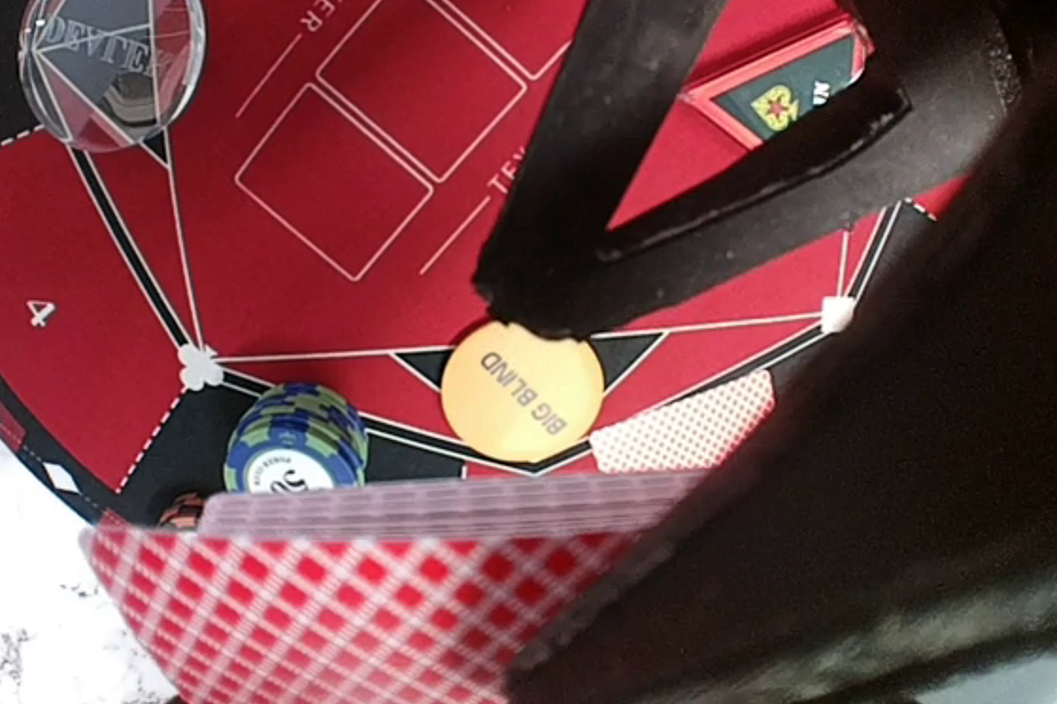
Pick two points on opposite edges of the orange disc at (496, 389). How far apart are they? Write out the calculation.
Actual size ≈ 4.9 cm
Edges: (442, 376), (597, 414)
Size in the image = √((597 - 442)² + (414 - 376)²) = 160 px
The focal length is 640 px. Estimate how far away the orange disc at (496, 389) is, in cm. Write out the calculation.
Distance from the camera = focal length · actual size / size in the image = 640 · 4.9 / 160 = 19.6 cm
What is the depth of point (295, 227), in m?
0.17
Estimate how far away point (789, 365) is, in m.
0.20
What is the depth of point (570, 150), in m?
0.07
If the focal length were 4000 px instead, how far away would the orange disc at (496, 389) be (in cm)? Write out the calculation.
Distance from the camera = focal length · actual size / size in the image = 4000 · 4.9 / 160 = 122.5 cm
